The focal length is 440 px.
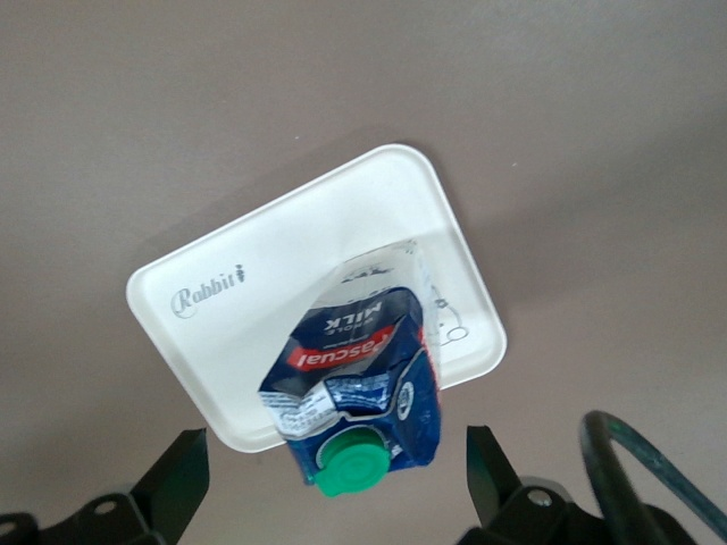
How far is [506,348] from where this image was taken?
39.6 cm

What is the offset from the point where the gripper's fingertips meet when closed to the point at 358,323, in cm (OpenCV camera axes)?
(0.6, -3.2, 8.4)

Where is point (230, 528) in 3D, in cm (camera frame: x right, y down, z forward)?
(-16.1, 30.1, 51.5)

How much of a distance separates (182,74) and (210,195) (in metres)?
0.098

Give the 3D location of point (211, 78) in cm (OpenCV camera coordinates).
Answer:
(-12.3, -15.6, 34.8)

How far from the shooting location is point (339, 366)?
211 mm

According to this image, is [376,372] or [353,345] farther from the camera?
[353,345]

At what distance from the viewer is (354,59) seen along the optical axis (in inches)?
13.01

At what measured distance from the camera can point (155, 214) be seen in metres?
0.393

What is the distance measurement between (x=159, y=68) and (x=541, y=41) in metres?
0.294

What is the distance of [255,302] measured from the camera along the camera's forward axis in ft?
1.337

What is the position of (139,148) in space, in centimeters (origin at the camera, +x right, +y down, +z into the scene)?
(-19.5, -10.8, 37.4)

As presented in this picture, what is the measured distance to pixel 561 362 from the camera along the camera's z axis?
39.5 cm

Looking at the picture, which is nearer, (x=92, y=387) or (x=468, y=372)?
(x=468, y=372)

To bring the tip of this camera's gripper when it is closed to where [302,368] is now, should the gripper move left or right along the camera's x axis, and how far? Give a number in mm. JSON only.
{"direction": "left", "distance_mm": 20}

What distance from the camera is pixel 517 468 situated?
17.31 inches

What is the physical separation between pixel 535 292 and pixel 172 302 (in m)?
0.333

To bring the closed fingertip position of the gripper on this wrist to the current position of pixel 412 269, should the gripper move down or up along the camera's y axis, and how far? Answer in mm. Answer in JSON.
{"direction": "up", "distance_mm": 63}

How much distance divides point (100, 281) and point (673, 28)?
1.693 feet

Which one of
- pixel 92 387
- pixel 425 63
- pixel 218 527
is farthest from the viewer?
pixel 218 527

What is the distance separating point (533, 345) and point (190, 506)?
12.95 inches

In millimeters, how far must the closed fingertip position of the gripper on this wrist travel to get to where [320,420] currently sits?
31

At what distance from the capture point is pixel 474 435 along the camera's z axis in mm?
140

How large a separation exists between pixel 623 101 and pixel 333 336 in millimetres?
272

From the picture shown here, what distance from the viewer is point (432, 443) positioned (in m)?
0.224

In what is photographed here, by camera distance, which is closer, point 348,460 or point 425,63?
point 348,460

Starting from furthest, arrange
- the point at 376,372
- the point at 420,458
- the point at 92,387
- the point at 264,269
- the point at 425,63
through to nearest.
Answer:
the point at 92,387 → the point at 264,269 → the point at 425,63 → the point at 420,458 → the point at 376,372
